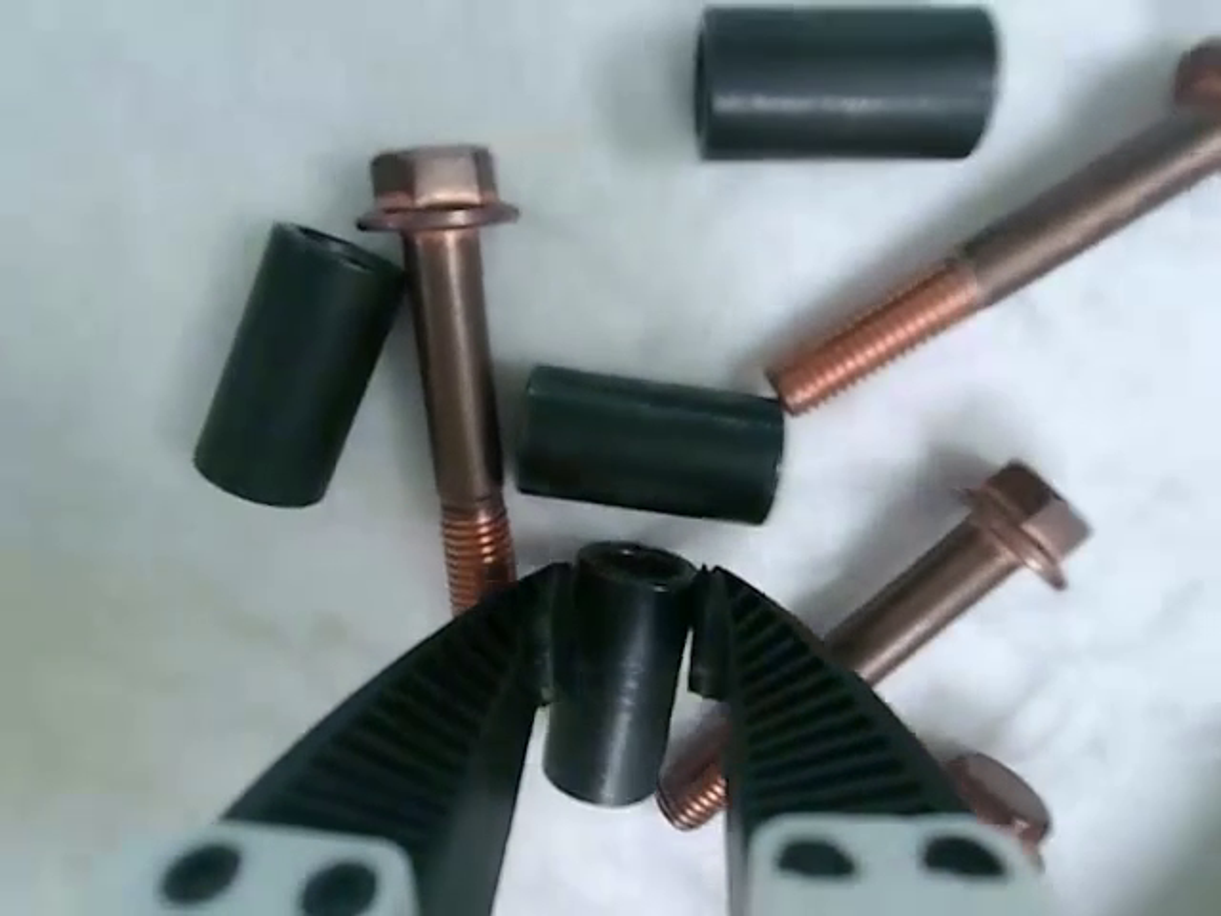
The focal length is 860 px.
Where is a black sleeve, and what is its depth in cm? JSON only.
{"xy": [611, 695], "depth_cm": 11.4}
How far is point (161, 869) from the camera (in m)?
0.071
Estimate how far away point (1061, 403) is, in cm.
11.9
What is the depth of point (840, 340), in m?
0.109
